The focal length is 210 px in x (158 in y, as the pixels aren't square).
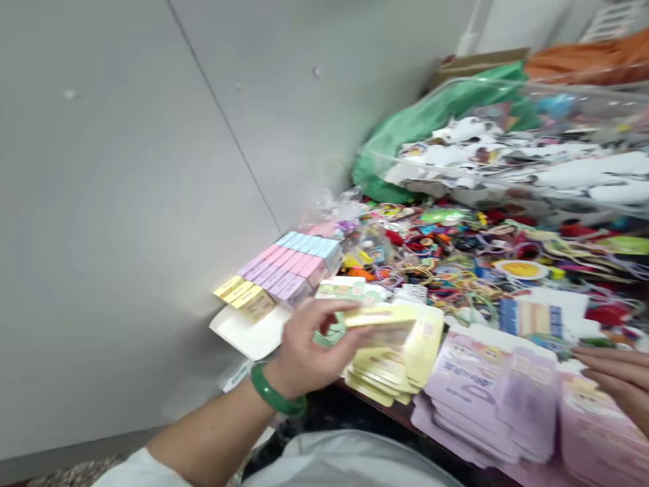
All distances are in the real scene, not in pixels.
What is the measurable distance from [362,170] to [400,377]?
0.64m

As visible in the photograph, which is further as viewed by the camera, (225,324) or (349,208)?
(349,208)

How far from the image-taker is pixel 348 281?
43.3 cm

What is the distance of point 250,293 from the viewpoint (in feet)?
1.24

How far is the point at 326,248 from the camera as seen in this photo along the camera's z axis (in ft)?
1.47

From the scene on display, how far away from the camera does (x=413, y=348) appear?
0.32 metres

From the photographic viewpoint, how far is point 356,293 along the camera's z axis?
403 millimetres

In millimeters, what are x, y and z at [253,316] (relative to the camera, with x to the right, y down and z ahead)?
(-138, 189, 385)

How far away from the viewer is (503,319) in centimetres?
37.1

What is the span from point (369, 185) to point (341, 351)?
1.968 ft

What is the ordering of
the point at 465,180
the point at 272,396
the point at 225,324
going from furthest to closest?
the point at 465,180, the point at 225,324, the point at 272,396

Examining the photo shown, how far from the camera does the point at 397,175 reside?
0.57 meters

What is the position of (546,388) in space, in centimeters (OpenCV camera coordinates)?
(24.6, 22.1, 28.9)

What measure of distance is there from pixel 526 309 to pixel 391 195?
422mm

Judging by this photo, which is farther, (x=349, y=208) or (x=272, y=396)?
(x=349, y=208)

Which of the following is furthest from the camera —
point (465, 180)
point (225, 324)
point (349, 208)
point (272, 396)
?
point (349, 208)

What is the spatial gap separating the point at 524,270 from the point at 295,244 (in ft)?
1.32

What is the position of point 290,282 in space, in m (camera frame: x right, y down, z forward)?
(-0.065, 0.098, 0.387)

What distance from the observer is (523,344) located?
1.077ft

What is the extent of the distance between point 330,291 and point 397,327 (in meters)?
0.21

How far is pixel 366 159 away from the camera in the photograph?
64.9 centimetres

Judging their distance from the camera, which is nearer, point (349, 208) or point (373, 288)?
point (373, 288)

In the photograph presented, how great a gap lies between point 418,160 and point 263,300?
1.825 ft
